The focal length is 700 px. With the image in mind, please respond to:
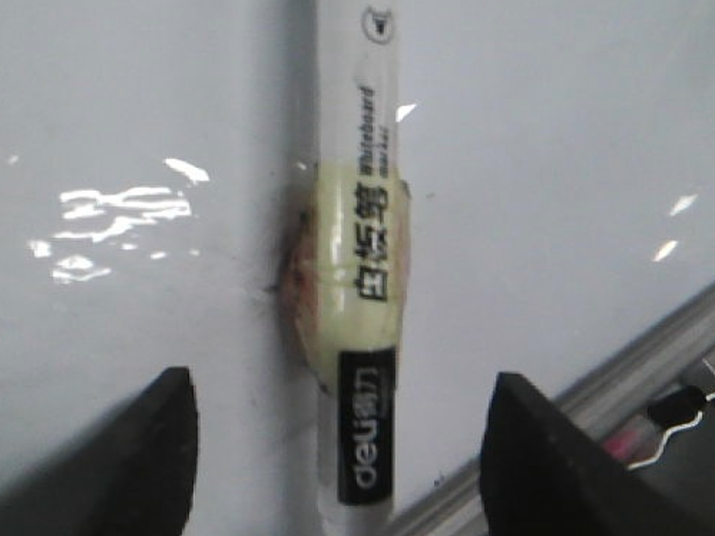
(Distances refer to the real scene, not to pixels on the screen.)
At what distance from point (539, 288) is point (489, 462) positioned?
79 millimetres

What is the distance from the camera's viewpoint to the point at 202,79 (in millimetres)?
129

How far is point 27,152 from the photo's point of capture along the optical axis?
11.4 centimetres

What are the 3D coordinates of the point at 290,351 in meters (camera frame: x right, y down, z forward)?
(-0.014, 0.017, 0.144)

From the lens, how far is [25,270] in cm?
11.6

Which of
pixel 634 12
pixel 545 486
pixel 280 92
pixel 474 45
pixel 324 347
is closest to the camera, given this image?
pixel 545 486

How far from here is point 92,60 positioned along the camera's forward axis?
0.388ft

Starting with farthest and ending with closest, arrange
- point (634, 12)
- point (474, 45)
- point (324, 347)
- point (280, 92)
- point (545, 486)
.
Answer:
point (634, 12)
point (474, 45)
point (280, 92)
point (324, 347)
point (545, 486)

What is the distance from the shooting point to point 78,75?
0.385 ft

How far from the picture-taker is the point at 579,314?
19.6 cm

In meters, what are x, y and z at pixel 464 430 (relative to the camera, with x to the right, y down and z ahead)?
(0.026, 0.039, 0.174)

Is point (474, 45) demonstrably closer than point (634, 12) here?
Yes

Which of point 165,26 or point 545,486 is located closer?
point 545,486

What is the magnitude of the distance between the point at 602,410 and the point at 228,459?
114mm

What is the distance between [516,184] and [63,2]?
0.360 feet

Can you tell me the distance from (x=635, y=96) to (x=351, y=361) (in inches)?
5.23

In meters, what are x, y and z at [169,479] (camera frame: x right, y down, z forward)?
(-0.025, 0.028, 0.096)

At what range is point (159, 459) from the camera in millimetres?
91

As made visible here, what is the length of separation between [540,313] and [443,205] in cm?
4.5

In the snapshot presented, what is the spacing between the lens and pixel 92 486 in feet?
0.257

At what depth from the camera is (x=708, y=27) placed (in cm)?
21.8

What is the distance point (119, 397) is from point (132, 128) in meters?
0.047

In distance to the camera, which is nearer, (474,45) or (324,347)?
(324,347)
